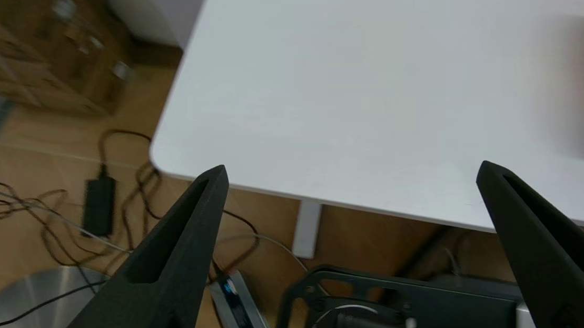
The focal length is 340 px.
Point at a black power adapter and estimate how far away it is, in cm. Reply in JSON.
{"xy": [98, 204], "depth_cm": 91.9}
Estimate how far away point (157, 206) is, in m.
0.927
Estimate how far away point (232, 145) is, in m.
0.376
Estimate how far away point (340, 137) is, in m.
0.383
